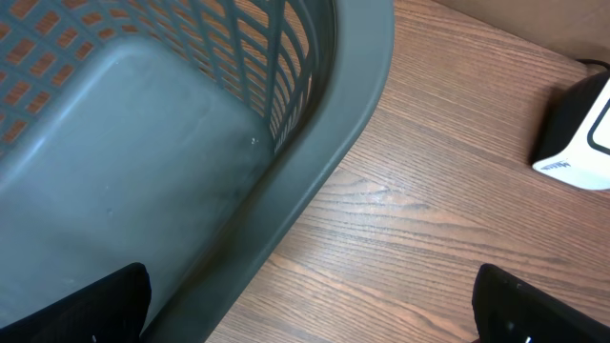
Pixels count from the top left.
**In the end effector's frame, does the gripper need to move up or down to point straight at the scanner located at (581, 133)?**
Down.

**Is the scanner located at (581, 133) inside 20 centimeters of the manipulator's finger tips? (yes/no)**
No.

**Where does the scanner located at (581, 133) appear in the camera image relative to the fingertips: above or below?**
Above.

